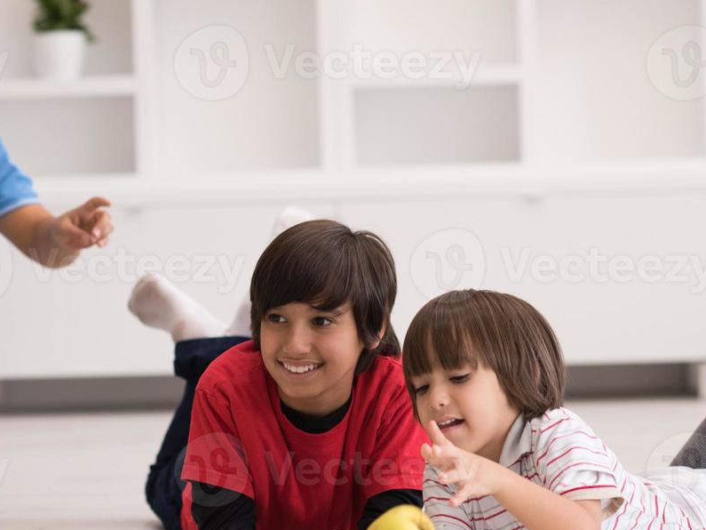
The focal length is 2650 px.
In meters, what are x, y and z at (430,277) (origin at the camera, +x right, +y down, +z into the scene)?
(0.20, 0.03, 6.94)

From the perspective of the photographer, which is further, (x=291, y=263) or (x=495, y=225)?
(x=495, y=225)

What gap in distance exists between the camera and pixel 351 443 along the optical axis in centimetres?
308

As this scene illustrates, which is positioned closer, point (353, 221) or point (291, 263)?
point (291, 263)

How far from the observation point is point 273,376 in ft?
9.85

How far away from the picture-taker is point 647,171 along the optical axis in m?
7.05

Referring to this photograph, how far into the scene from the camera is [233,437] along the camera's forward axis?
120 inches

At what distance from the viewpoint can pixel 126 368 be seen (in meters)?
7.08

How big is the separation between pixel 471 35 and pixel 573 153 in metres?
0.45

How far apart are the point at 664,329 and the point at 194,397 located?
390 centimetres

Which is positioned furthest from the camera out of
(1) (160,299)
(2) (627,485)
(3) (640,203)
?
(3) (640,203)

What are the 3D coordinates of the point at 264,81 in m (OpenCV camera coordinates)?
(-0.26, -0.54, 7.74)

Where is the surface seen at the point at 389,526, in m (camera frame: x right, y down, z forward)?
(0.03, 0.23, 2.36)

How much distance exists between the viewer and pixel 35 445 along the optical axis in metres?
5.89

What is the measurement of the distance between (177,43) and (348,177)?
0.92m

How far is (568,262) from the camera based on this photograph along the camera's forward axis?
6.92m

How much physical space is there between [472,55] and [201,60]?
79 centimetres

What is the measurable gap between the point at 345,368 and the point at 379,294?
0.30 ft

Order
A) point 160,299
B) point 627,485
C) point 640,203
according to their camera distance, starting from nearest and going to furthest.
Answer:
point 627,485
point 160,299
point 640,203

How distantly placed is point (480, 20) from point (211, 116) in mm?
834

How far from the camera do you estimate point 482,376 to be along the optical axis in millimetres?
2615

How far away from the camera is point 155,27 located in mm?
7701

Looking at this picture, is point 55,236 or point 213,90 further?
point 213,90
